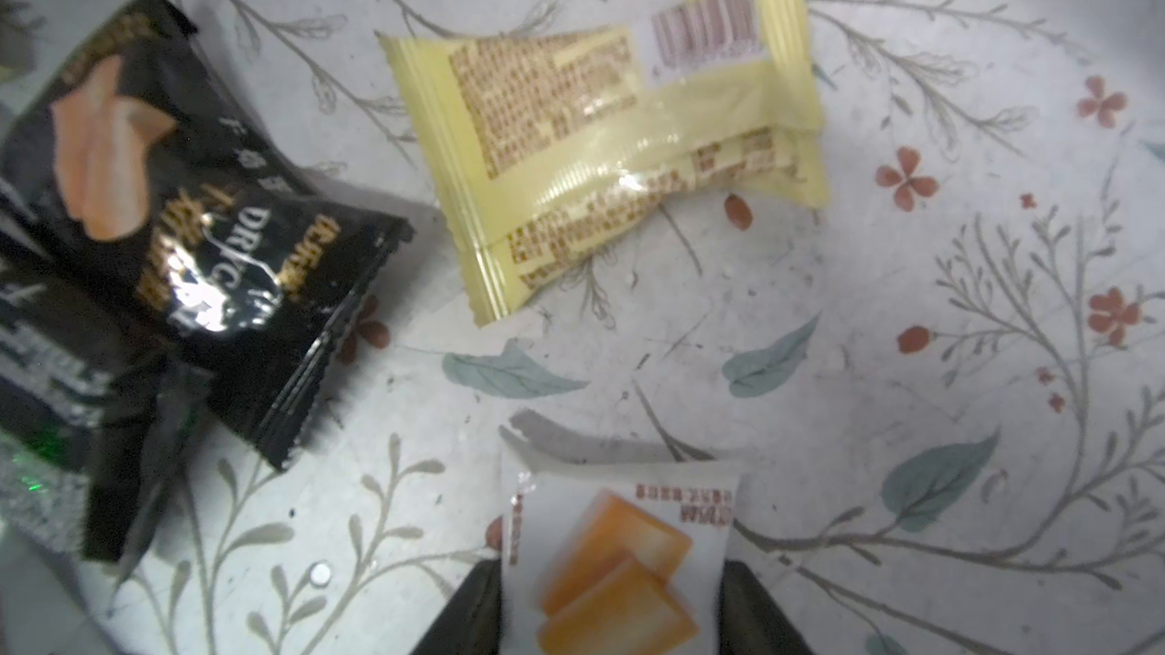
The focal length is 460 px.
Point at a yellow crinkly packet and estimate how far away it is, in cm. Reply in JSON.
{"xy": [563, 126], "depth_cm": 8.1}
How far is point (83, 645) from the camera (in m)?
0.094
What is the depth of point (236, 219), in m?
0.084
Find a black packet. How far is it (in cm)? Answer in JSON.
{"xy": [132, 169], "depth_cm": 8.3}
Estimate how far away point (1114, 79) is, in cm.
11.6
